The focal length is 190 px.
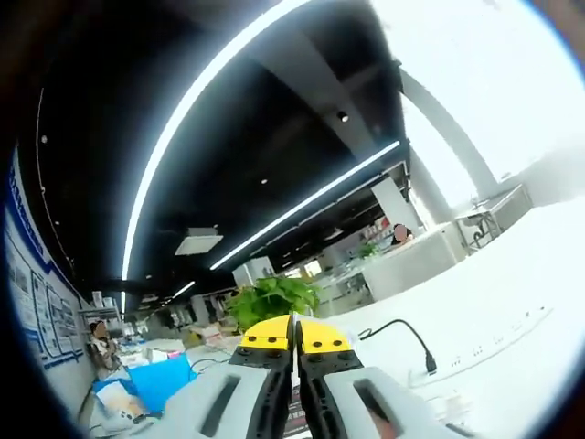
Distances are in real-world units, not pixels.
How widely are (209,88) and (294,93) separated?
97.4 cm

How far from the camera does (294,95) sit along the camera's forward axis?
1.90 m

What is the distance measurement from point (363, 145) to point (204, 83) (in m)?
2.88

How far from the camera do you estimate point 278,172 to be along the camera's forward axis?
3081mm

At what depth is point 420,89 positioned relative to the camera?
1.57 metres

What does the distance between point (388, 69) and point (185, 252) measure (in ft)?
16.78

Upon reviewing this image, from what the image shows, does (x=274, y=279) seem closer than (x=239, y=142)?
Yes

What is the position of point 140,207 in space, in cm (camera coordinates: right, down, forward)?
(-219.6, -24.8, 189.8)

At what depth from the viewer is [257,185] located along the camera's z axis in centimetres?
315.9

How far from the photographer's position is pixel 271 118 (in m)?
2.10

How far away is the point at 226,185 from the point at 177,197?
820mm

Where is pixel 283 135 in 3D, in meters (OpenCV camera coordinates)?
(-0.276, -1.223, 2.432)

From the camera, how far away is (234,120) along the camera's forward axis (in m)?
1.91

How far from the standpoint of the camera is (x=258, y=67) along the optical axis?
1.42m

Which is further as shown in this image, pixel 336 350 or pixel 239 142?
pixel 239 142

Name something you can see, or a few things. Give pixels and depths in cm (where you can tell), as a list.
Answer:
- cable (430, 364)
- plant (270, 302): 63.0 cm
- bag (292, 419)

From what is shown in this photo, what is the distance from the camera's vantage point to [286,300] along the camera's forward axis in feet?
2.04

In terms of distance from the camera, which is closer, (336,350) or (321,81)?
(336,350)
